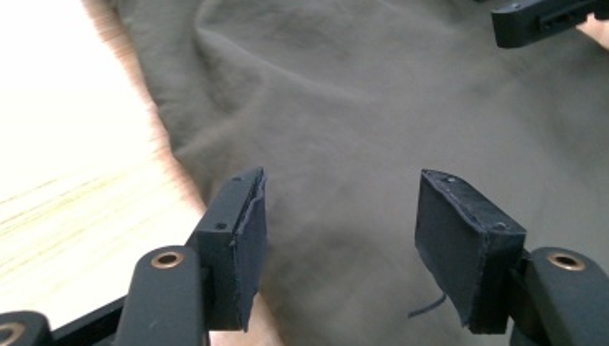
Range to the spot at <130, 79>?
17.2cm
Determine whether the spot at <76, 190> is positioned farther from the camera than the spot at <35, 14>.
No
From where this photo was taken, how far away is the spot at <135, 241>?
13.2cm
